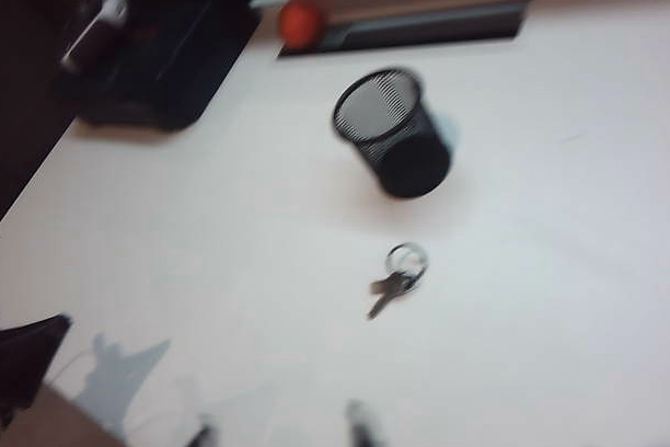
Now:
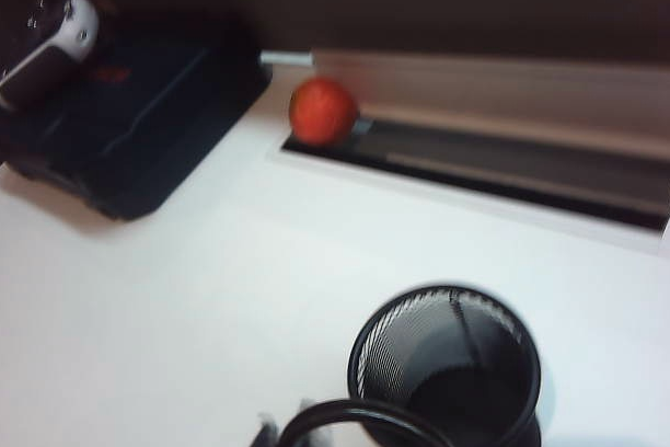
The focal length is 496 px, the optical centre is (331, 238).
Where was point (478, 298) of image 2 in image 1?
[390, 73]
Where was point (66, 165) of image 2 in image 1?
[133, 94]
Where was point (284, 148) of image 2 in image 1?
[279, 56]
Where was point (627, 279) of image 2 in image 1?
[495, 68]
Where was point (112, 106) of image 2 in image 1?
[153, 51]
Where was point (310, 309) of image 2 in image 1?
[312, 143]
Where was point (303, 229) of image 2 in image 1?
[301, 102]
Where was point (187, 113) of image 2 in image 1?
[206, 46]
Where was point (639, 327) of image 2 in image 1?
[501, 90]
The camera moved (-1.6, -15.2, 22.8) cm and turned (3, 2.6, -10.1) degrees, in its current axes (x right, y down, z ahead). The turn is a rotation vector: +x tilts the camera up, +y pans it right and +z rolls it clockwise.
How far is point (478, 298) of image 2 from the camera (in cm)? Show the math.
Match in image 1: (390, 73)
Lens distortion: small
With the camera's turn undone = (390, 73) rotated by (-3, -2.6, 10.1) degrees = (392, 113)
Shift in y = 113 - 298 = -185 px
Pixels from centre = 113 - 238 = -125 px
Depth = (focal length * move down - pixels from centre * move ahead) / shift = (496 * (-15.2) - (-125) * 22.8) / (-185) = (-7539.2 - (-2850)) / (-185) = -4689.2 / (-185) = 25.3 cm
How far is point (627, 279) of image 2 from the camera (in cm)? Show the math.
Match in image 1: (495, 68)
Lens distortion: small
With the camera's turn undone = (495, 68) rotated by (-3, -2.6, 10.1) degrees = (492, 127)
Shift in y = 127 - 279 = -152 px
Pixels from centre = 127 - 238 = -111 px
Depth = (focal length * move down - pixels from centre * move ahead) / shift = (496 * (-15.2) - (-111) * 22.8) / (-152) = (-7539.2 - (-2530.8)) / (-152) = -5008.4 / (-152) = 32.9 cm
